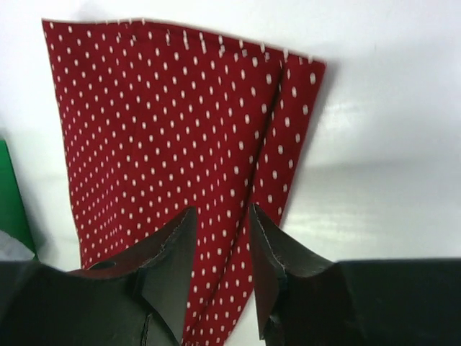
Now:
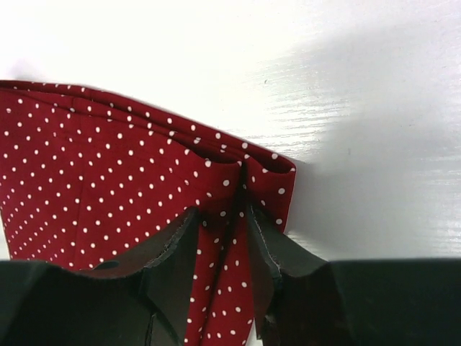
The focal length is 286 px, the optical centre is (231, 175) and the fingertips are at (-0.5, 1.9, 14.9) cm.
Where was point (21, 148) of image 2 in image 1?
[87, 76]
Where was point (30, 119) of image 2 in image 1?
[97, 49]
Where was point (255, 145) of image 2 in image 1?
[293, 51]
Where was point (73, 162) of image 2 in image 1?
[132, 85]
